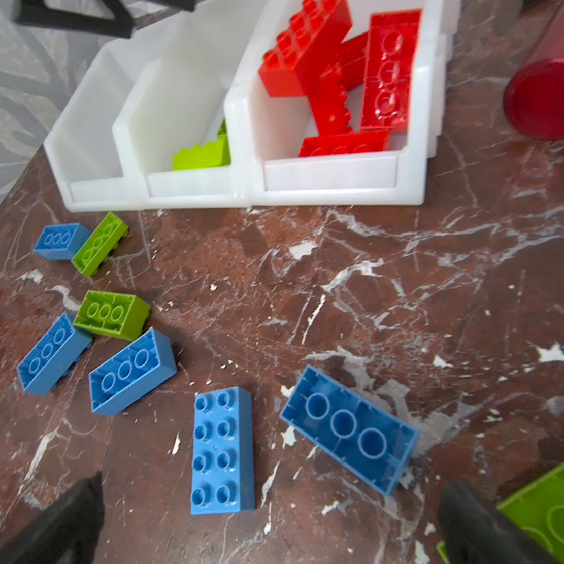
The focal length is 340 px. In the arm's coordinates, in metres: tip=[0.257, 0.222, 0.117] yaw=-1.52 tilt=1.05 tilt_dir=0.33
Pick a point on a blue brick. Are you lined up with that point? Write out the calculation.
Blue brick: pixel (365, 438)
Spot straight below the gripper: (352, 500)
Error right in the picture: about 0.014 m
Error up in the picture: about 0.025 m
Picture right, in the arm's axes = (cos(yaw), sin(yaw)) = (cos(-1.52), sin(-1.52)) = (0.051, -0.999)
Picture up, in the arm's axes = (-sin(yaw), cos(yaw)) = (0.999, 0.051)
Move = error right * picture right + error up * picture up = 0.014 * (0.051, -0.999) + 0.025 * (0.999, 0.051) = (0.026, -0.013) m
New position = tip + move = (0.257, 0.222) + (0.026, -0.013) = (0.283, 0.209) m
Distance to move = sqrt(0.026^2 + (-0.013)^2) = 0.029 m
Lined up (within 0.02 m)? 0.029 >= 0.02, so no
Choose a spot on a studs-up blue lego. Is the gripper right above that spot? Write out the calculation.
Studs-up blue lego: pixel (223, 473)
Spot straight below the gripper: (352, 500)
Error right in the picture: about -0.067 m
Error up in the picture: about 0.013 m
Picture right, in the arm's axes = (cos(yaw), sin(yaw)) = (cos(-1.52), sin(-1.52)) = (0.051, -0.999)
Picture up, in the arm's axes = (-sin(yaw), cos(yaw)) = (0.999, 0.051)
Move = error right * picture right + error up * picture up = -0.067 * (0.051, -0.999) + 0.013 * (0.999, 0.051) = (0.010, 0.068) m
New position = tip + move = (0.257, 0.222) + (0.010, 0.068) = (0.267, 0.290) m
Distance to move = sqrt(0.010^2 + 0.068^2) = 0.069 m
Lined up (within 0.02 m)? 0.069 >= 0.02, so no
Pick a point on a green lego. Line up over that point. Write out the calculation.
Green lego: pixel (111, 230)
Spot straight below the gripper: (352, 500)
Error right in the picture: about -0.214 m
Error up in the picture: about 0.233 m
Picture right, in the arm's axes = (cos(yaw), sin(yaw)) = (cos(-1.52), sin(-1.52)) = (0.051, -0.999)
Picture up, in the arm's axes = (-sin(yaw), cos(yaw)) = (0.999, 0.051)
Move = error right * picture right + error up * picture up = -0.214 * (0.051, -0.999) + 0.233 * (0.999, 0.051) = (0.222, 0.226) m
New position = tip + move = (0.257, 0.222) + (0.222, 0.226) = (0.479, 0.448) m
Distance to move = sqrt(0.222^2 + 0.226^2) = 0.317 m
Lined up before the move (within 0.02 m)? 0.317 >= 0.02, so no
